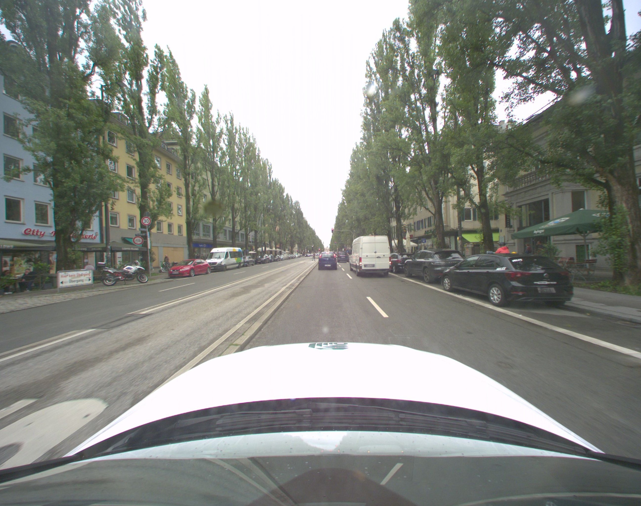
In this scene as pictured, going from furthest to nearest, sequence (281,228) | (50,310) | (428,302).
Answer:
(281,228) > (50,310) > (428,302)

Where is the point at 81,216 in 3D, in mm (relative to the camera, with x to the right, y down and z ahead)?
(-15011, -2140, 14797)

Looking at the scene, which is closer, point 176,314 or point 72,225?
point 176,314

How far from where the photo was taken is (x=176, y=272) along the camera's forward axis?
18649mm

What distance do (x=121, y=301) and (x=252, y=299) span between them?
5779 millimetres

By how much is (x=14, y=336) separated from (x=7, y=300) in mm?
8331

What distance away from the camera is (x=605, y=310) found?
18.6ft

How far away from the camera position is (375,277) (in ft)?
47.8

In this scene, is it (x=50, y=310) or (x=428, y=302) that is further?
(x=50, y=310)

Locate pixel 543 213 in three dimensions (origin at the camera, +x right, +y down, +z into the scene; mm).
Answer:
(16802, -2871, 18440)

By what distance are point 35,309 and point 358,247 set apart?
553 inches

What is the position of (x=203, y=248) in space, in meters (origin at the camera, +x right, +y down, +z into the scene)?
(-21.76, -0.55, 43.08)

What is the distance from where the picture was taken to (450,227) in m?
31.5

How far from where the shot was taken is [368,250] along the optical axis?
14.3 meters

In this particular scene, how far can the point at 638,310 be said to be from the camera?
5.41 metres

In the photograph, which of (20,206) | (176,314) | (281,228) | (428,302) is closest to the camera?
(176,314)

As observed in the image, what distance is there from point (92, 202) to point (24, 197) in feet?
22.7

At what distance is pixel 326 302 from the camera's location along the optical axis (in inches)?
292

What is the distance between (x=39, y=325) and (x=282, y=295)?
19.9 ft

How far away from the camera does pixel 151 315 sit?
5.82 meters

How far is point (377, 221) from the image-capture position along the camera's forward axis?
104ft

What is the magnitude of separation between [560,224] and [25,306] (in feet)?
68.7

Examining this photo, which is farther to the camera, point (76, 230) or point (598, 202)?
point (76, 230)
